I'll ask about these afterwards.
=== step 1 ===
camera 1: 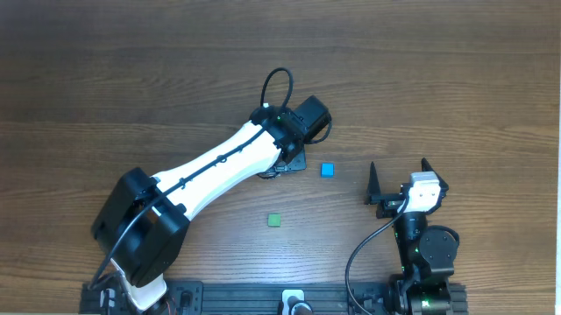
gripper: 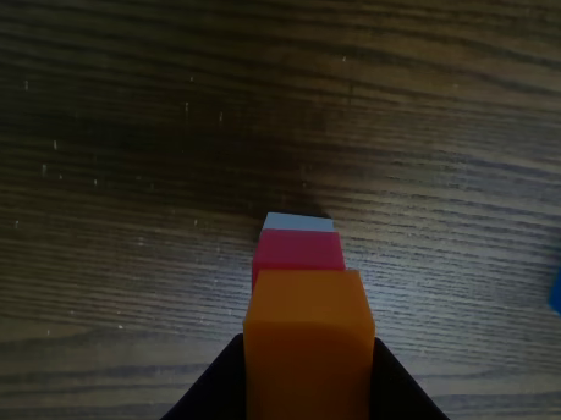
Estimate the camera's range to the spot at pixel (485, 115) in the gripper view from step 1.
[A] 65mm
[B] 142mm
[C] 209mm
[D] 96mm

[B]

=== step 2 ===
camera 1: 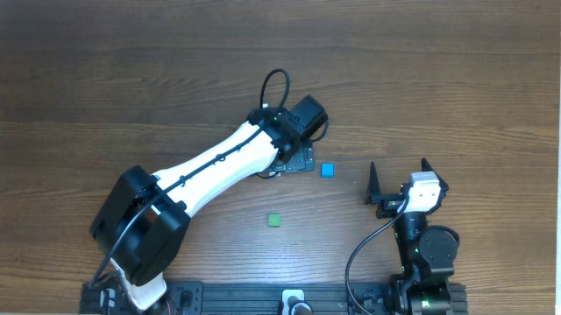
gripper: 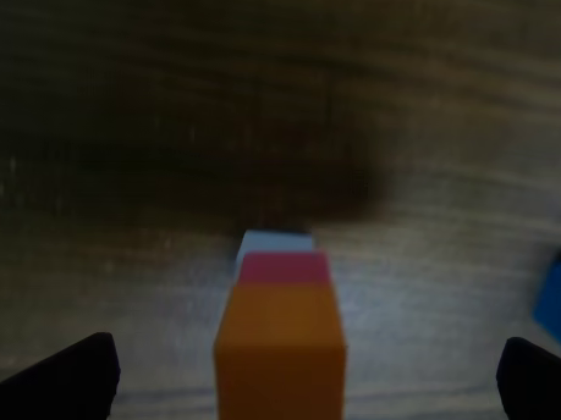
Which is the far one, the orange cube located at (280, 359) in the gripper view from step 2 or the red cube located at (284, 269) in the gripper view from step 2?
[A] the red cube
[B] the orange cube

[A]

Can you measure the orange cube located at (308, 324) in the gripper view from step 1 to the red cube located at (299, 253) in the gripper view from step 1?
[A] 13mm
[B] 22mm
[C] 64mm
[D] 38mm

[D]

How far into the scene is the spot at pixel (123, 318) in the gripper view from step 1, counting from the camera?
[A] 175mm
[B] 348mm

[A]

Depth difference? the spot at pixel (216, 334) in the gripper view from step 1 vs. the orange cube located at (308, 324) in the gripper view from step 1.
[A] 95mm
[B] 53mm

[A]

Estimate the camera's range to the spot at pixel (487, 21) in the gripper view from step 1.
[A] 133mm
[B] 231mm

[A]

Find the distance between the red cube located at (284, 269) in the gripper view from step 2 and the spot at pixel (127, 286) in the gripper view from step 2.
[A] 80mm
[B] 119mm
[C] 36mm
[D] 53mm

[A]

